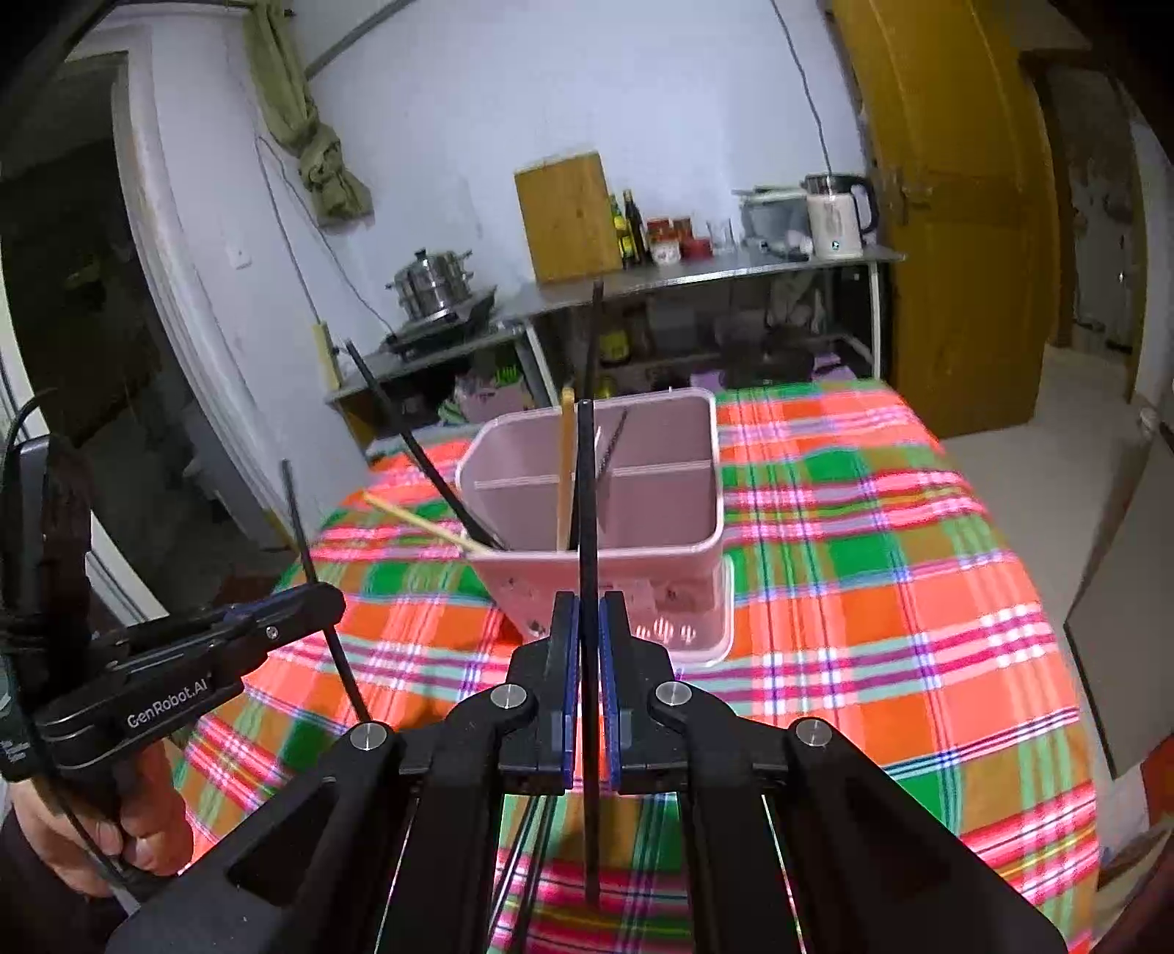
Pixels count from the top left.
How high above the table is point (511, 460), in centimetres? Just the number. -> 10.8
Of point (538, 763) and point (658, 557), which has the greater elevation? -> point (538, 763)
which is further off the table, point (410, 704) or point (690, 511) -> point (690, 511)
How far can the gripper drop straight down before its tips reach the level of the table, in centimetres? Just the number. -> 15.1
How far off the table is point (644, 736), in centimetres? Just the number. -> 17.9
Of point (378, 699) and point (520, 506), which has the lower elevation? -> point (378, 699)
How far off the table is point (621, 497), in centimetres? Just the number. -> 10.0
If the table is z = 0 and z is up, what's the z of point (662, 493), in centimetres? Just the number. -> 10.0
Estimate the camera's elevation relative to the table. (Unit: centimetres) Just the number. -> 25.5
